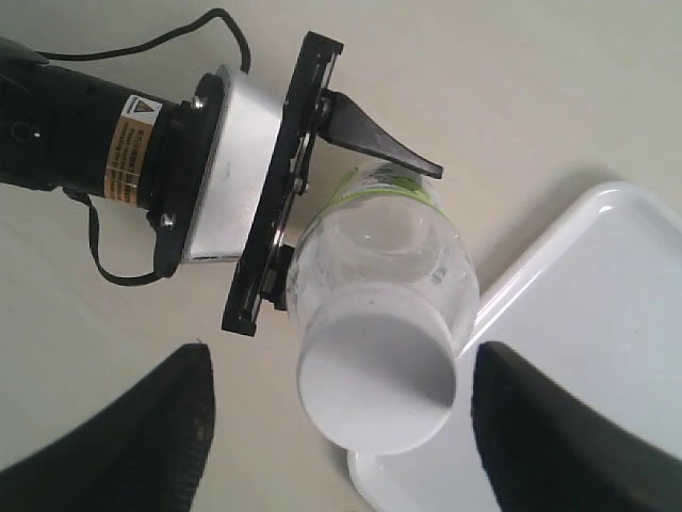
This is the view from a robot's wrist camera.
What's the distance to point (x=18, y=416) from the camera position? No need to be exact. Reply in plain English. Point (x=18, y=416) sits 36 cm from the camera.
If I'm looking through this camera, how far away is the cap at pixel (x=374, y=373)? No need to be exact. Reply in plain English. The distance from the camera to the cap at pixel (x=374, y=373) is 12 cm.
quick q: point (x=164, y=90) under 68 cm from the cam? yes
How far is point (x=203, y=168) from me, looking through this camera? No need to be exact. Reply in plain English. The depth of point (x=203, y=168) is 19 cm.
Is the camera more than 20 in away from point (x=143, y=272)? no
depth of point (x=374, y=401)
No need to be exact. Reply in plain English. In camera coordinates, point (x=374, y=401) has a depth of 12 cm.
